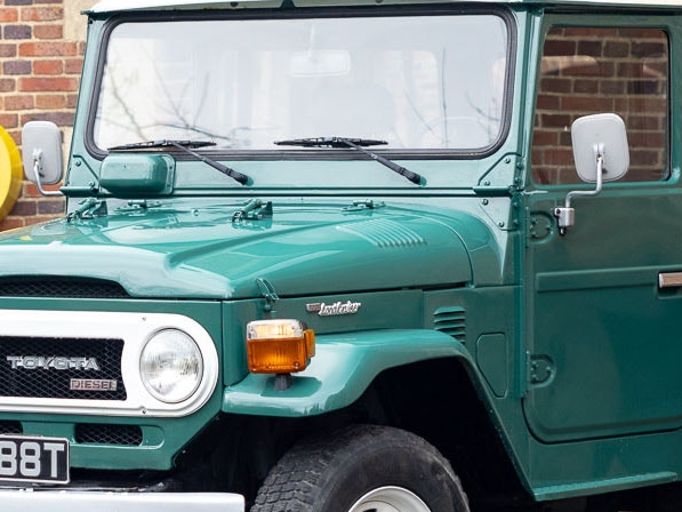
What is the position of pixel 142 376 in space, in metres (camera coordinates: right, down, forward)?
(-0.51, 0.31, 8.63)

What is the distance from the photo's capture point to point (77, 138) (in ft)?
35.6

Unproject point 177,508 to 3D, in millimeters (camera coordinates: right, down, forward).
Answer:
(-395, 609, 8168)

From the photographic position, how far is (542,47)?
10061 millimetres

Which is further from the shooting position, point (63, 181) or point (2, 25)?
point (2, 25)

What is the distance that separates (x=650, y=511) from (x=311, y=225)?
247cm

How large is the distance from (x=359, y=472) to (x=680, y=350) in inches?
95.5

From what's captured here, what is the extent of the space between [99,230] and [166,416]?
3.28 ft

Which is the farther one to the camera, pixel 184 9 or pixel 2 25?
pixel 2 25

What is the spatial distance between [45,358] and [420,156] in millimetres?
1600

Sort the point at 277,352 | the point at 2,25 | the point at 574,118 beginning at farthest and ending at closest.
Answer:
the point at 2,25
the point at 574,118
the point at 277,352

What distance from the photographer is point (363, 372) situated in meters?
8.55

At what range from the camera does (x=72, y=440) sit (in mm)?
8831

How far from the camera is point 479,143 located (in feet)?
32.6

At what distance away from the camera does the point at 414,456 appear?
353 inches

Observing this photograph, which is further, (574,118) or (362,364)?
(574,118)

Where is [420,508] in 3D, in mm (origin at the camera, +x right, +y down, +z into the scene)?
(214, 673, 9025)

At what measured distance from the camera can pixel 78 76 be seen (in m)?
16.1

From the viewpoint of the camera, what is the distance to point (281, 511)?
27.7 ft

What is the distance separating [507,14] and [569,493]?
1437mm

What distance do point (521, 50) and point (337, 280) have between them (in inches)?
55.6

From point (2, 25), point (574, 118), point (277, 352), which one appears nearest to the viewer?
point (277, 352)

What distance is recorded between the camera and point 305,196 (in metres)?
10.0
